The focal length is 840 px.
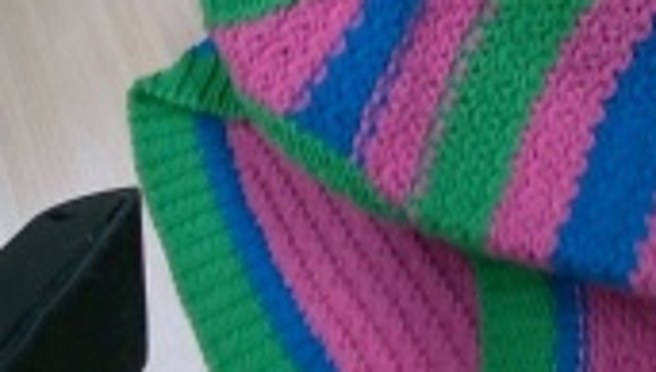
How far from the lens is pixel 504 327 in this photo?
169 millimetres

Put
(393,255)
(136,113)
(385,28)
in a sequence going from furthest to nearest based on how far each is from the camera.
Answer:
(136,113)
(393,255)
(385,28)

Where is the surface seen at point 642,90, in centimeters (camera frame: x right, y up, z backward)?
(6.1, 1.9, -16.1)

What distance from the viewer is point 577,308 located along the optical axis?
0.548 ft

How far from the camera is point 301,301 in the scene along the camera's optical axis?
18.6 cm

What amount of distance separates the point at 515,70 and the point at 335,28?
36 millimetres

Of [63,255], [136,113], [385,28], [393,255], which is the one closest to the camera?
[63,255]

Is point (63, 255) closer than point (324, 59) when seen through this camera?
Yes

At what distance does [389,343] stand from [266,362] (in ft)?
0.09

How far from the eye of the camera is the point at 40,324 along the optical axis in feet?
0.23

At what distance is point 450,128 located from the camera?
0.16 m

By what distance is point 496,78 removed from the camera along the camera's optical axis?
160mm

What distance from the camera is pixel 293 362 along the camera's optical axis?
181mm

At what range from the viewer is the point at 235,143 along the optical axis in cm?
20.4

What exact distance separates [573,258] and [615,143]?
0.088 ft

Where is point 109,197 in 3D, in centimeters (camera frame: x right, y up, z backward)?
(-2.5, -0.1, -9.5)

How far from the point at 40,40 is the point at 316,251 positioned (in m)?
0.11

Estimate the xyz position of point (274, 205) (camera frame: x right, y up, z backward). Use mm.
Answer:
(-12, -4, -196)

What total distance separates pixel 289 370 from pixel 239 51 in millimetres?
68

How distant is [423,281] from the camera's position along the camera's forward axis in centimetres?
18.0

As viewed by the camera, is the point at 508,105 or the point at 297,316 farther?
the point at 297,316

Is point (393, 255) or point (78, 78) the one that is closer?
point (393, 255)

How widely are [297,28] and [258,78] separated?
1.3 centimetres
